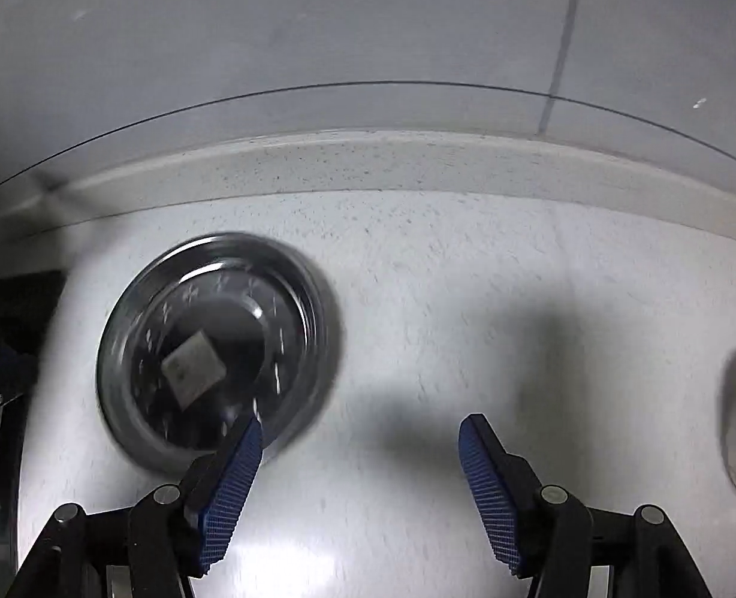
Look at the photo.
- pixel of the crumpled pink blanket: Not in this picture.
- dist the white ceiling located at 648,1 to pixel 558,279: White ceiling not visible.
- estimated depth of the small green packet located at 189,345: Small green packet not found.
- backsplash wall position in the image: 355,44
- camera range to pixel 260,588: 15.7 cm.
